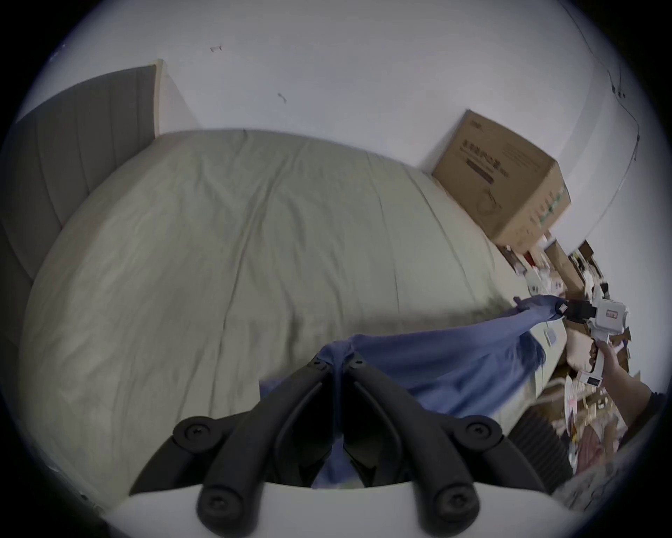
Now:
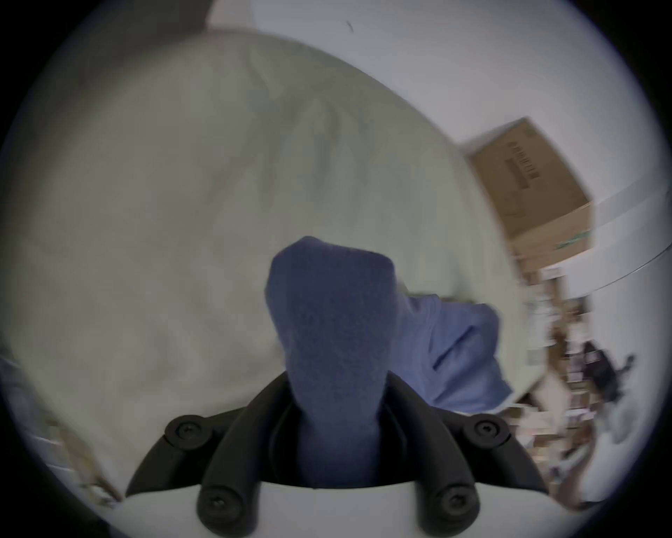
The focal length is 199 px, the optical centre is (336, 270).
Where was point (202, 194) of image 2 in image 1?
[179, 352]
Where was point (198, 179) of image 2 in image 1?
[171, 339]
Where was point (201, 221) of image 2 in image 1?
[188, 376]
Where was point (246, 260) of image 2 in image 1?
[231, 396]
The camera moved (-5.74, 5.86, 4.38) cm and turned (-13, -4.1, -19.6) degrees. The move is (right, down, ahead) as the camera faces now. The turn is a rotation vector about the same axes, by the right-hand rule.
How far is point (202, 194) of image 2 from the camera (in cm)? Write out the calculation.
In image 1: (179, 352)
Lens distortion: too large to triangulate
Depth by eye ~ 14.5 cm
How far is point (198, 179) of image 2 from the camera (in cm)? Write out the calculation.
In image 1: (171, 339)
Lens distortion: too large to triangulate
Depth by eye ~ 14.5 cm
